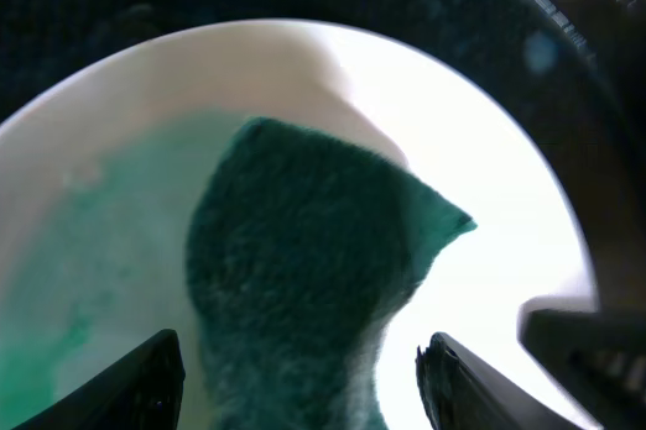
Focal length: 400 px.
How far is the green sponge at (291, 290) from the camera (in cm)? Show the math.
Actual size ≈ 6.4 cm
Endpoints: (185, 244), (382, 329)
Size in pixels = √((382 − 185)² + (329 − 244)²) = 215 px
Depth = focal length × actual size / size in pixels = 400 × 6.4 / 215 = 11.9 cm
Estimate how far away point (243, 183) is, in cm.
11.5
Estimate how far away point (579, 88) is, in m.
0.154
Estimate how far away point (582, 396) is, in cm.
11.9
